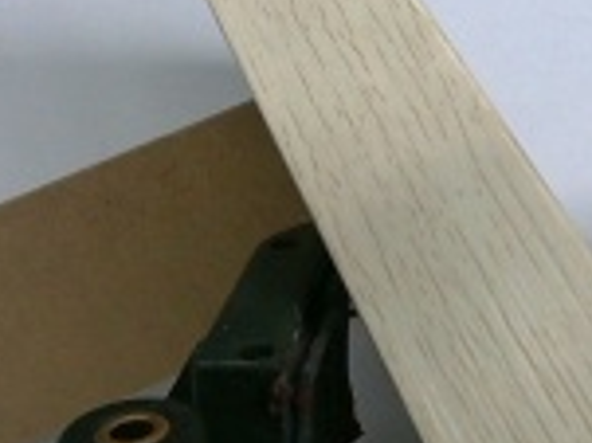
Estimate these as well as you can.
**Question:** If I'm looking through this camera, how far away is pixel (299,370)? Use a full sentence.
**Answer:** Seen from the camera, pixel (299,370) lies at a depth of 3.1 inches.

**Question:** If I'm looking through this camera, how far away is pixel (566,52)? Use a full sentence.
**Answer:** Seen from the camera, pixel (566,52) lies at a depth of 15.0 inches.

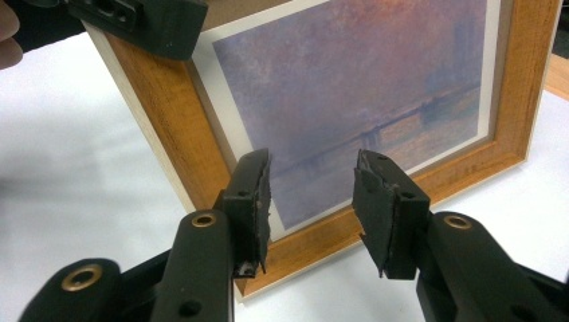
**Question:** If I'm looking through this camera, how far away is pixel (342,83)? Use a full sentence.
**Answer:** Seen from the camera, pixel (342,83) lies at a depth of 6.0 inches.

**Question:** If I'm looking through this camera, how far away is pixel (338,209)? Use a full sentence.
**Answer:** Seen from the camera, pixel (338,209) lies at a depth of 7.7 inches.

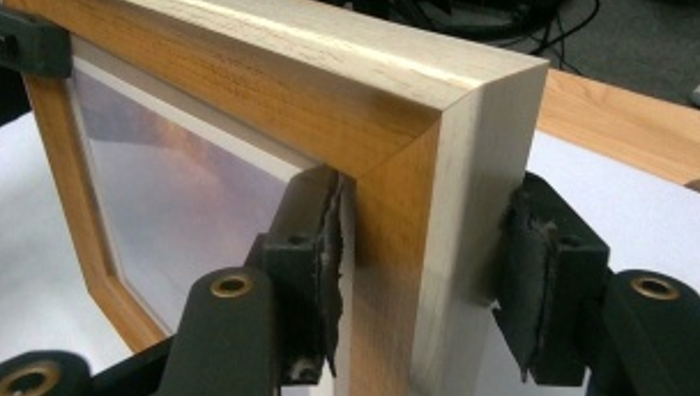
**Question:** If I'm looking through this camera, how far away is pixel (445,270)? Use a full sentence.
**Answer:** Seen from the camera, pixel (445,270) lies at a depth of 3.1 inches.

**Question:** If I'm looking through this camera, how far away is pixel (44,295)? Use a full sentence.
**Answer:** Seen from the camera, pixel (44,295) lies at a depth of 13.0 inches.

